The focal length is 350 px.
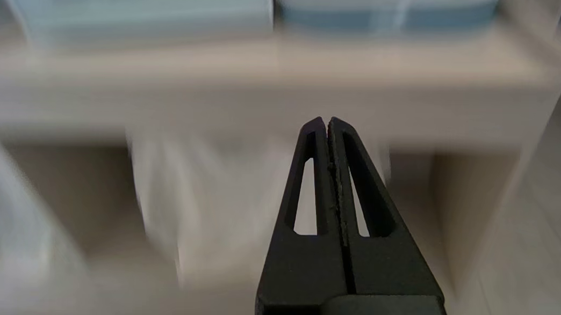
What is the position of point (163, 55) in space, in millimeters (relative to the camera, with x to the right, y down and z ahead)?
(-162, -143, 492)

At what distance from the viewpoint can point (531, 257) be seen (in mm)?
1191

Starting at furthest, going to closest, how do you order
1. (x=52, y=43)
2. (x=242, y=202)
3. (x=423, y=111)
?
(x=242, y=202), (x=52, y=43), (x=423, y=111)

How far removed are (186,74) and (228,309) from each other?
2.075 feet

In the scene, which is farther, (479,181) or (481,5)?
(479,181)

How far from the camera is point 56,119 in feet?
1.754

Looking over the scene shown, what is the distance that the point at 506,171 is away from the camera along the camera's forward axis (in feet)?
1.610

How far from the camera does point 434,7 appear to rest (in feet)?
1.504

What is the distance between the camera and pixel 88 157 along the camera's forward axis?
0.807 metres

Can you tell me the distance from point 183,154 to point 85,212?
0.310 metres

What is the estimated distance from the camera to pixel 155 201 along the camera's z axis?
0.762m

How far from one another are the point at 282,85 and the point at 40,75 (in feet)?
1.077

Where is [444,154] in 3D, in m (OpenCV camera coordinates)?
(0.378, -0.007, 0.791)

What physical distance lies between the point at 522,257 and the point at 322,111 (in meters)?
1.166

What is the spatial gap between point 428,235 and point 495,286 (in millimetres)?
556

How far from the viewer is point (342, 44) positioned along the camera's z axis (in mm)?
480

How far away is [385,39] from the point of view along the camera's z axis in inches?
19.05

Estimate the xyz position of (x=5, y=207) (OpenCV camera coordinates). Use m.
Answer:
(-0.637, 0.115, 0.842)

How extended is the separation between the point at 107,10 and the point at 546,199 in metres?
1.616

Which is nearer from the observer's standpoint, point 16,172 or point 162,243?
point 16,172

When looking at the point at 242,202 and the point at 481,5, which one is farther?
the point at 242,202

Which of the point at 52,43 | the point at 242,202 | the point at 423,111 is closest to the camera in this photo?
the point at 423,111

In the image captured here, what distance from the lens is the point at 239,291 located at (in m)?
0.801
